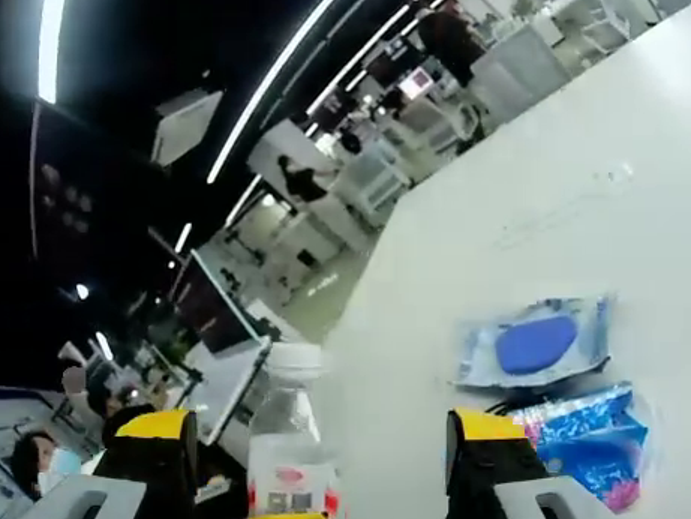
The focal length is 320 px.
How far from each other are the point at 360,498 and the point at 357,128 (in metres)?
3.500

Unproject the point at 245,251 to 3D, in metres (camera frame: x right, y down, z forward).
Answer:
(-1.683, -0.146, 5.146)

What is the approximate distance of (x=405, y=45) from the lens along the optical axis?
2.842 meters

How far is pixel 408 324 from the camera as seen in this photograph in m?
0.573

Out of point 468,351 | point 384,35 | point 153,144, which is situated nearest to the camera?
point 468,351

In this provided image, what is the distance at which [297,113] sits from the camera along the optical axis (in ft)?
16.361

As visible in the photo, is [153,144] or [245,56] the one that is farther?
[245,56]

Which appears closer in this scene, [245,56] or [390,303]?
[390,303]

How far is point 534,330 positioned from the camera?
0.319m

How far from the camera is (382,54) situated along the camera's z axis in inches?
116.26

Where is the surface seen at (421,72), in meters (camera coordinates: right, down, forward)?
(0.889, -2.060, 3.005)

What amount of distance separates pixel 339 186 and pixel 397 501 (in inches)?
137.95

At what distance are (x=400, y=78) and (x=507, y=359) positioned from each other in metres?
3.486

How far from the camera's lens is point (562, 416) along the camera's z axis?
204 millimetres

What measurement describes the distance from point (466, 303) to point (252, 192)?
5097mm

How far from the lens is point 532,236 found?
0.458 metres

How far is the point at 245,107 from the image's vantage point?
4128 millimetres

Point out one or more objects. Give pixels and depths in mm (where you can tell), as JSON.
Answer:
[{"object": "bottle", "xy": [290, 468], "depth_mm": 137}, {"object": "table", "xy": [657, 177]}, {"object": "blue-and-white packet", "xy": [537, 341], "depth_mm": 303}, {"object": "bright blue wrapped pack", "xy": [589, 438]}]
